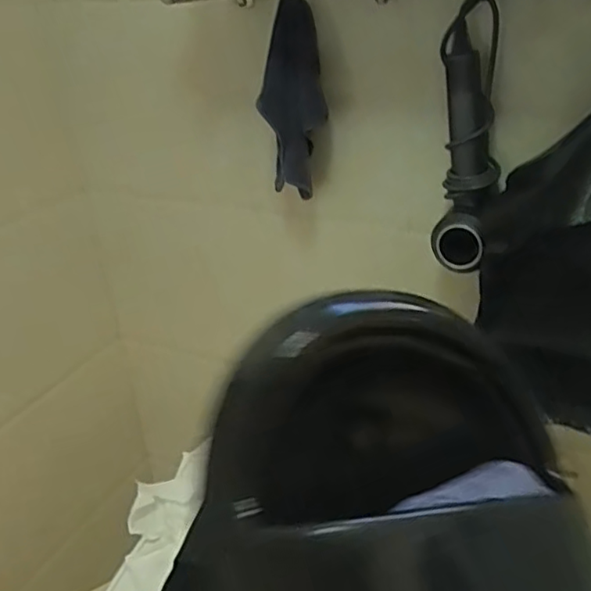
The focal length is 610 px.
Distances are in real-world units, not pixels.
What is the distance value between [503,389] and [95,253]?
3.796 feet

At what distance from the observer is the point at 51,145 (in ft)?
3.73

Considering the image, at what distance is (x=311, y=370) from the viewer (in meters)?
0.16

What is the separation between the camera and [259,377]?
0.16m

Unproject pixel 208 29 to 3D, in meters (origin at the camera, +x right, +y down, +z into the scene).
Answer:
(-0.112, -0.342, 0.771)

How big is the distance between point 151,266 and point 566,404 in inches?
33.11

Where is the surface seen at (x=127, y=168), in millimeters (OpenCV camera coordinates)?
(-306, -232, 1113)

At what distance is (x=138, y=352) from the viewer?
4.163ft

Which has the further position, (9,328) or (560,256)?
(9,328)

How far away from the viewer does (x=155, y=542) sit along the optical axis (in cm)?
77.7

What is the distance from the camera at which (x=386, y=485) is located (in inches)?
7.24

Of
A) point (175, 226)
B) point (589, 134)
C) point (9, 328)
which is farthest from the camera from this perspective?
point (175, 226)

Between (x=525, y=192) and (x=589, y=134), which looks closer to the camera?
(x=589, y=134)

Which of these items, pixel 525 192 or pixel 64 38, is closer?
pixel 525 192

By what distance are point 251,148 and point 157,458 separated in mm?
726

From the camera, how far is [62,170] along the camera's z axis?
3.819 ft

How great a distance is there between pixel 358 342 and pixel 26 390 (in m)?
0.95

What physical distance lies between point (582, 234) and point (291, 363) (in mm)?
538

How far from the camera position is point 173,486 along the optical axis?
828 millimetres

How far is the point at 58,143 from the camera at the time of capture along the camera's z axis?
1127 mm

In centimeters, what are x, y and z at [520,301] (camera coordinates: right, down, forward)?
(24.6, 0.6, 65.1)

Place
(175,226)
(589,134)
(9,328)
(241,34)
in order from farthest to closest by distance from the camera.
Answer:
(175,226) → (9,328) → (241,34) → (589,134)

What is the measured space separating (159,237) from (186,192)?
12.3 centimetres
